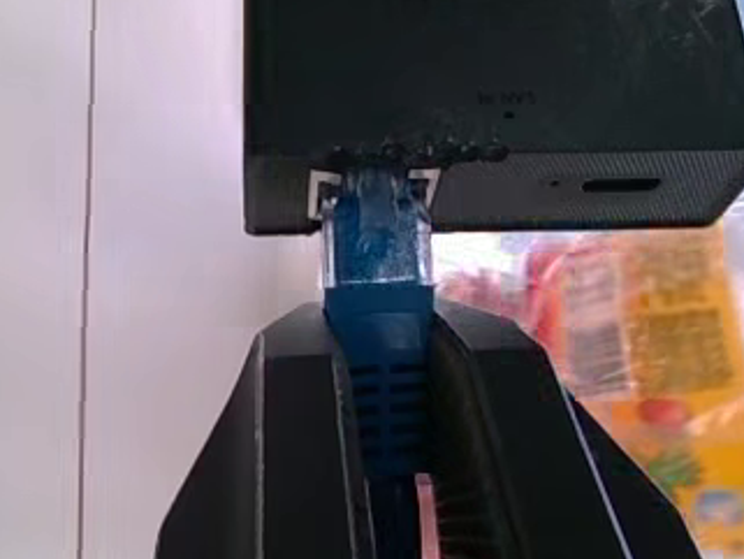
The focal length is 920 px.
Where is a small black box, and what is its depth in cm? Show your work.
Pixel: (501, 17)
Edge pixels: (247, 41), (740, 33)
Span in pixels = √((740 − 247)² + (41 − 33)²) = 493 px
Physical span ≈ 5.2 cm
Depth = focal length × physical span ÷ span in pixels = 920 × 5.2 ÷ 493 = 9.7 cm
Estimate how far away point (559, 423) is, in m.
0.070
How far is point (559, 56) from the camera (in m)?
0.094
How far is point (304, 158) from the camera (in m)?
0.091
